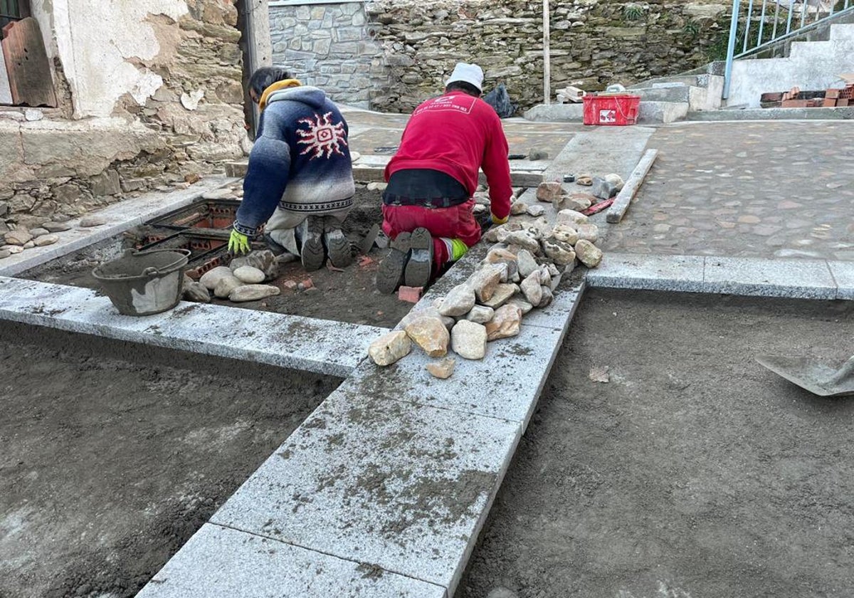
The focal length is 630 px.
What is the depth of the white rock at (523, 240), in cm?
331.4
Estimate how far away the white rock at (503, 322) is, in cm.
268.6
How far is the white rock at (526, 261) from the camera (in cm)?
311.7
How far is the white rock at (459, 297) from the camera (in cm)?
268.4
